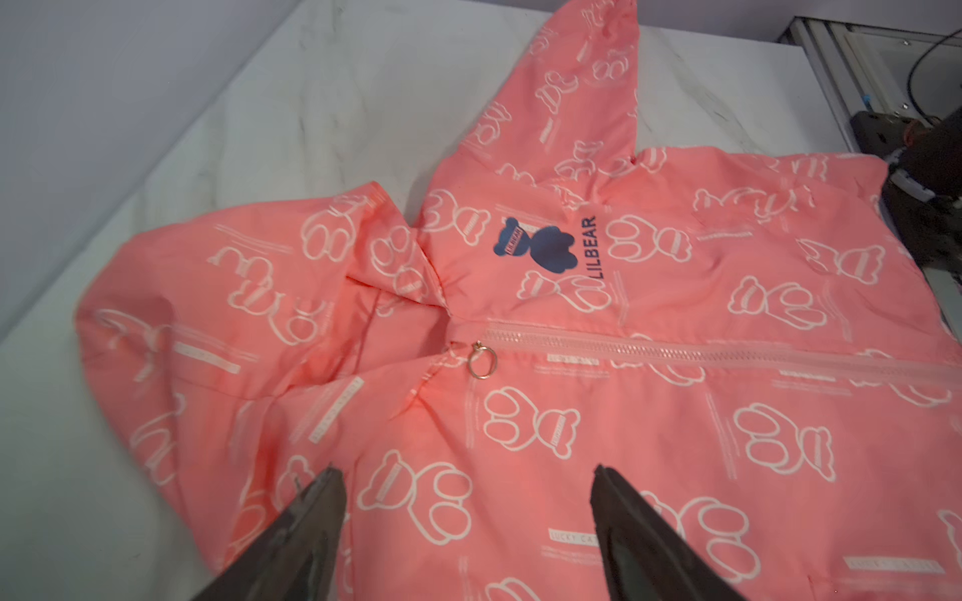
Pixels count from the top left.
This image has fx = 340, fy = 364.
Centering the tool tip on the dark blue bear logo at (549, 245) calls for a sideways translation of 6.2 centimetres to the right.
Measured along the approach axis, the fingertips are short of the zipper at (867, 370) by 13.6 centimetres.
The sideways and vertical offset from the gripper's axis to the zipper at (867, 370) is 28.9 centimetres to the right and 7.0 centimetres down.
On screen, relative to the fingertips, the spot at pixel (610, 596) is lower.
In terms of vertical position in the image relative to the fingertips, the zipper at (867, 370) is further up.
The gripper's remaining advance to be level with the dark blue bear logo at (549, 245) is 21.2 centimetres.
